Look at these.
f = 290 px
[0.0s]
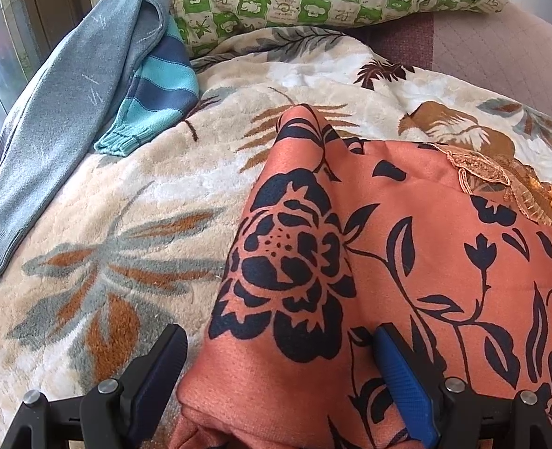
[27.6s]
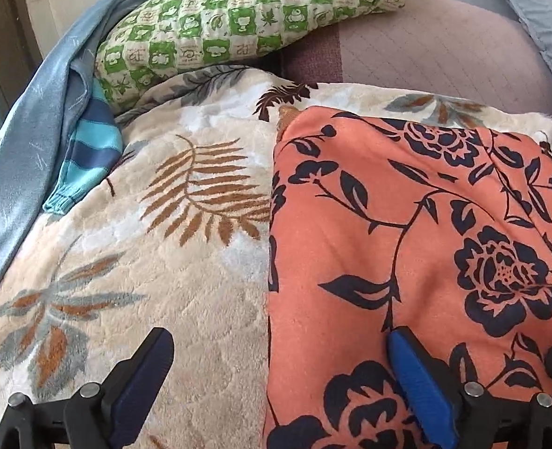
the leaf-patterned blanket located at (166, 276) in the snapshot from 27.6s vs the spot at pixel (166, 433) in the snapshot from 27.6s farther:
leaf-patterned blanket located at (166, 276) in the snapshot from 27.6s
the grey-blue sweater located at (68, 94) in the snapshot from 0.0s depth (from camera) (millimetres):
253
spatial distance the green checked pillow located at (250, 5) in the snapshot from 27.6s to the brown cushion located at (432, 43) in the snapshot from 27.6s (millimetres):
288
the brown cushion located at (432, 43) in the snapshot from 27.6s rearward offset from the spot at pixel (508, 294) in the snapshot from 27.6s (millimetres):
246
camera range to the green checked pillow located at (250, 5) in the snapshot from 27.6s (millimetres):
303
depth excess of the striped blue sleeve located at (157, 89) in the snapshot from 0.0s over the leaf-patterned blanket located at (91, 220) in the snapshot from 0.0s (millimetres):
109
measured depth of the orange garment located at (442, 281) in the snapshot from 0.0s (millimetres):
113
